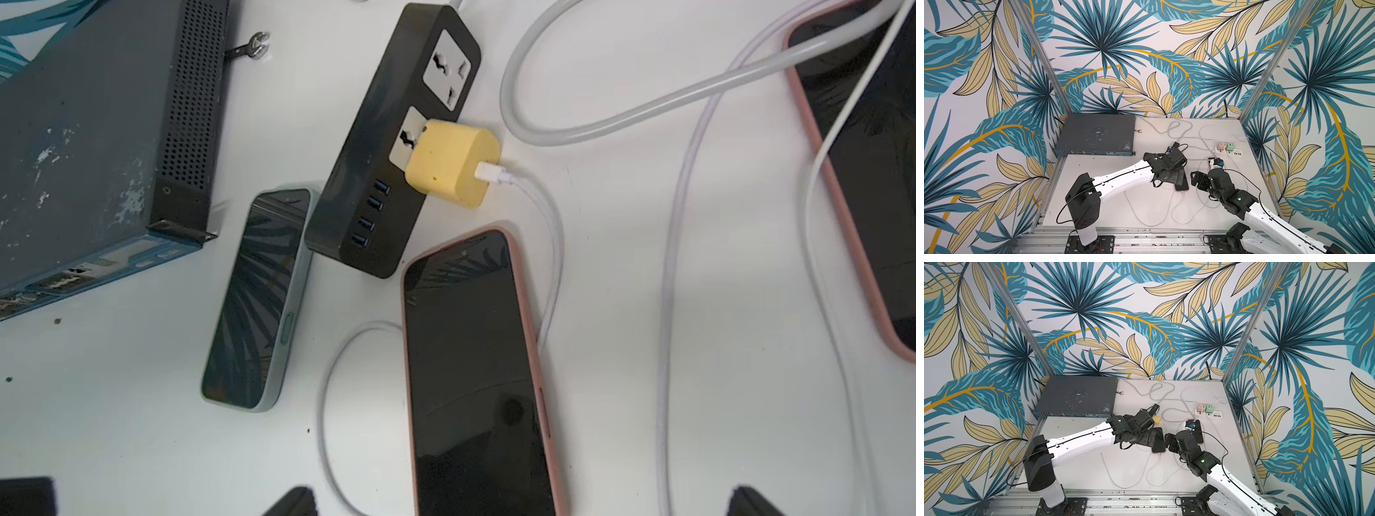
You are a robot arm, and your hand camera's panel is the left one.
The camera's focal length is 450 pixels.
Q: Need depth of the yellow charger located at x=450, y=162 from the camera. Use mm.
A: 254
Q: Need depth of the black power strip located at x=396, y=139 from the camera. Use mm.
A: 258
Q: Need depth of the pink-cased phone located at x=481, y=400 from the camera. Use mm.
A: 221
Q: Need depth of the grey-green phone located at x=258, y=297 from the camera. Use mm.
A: 318
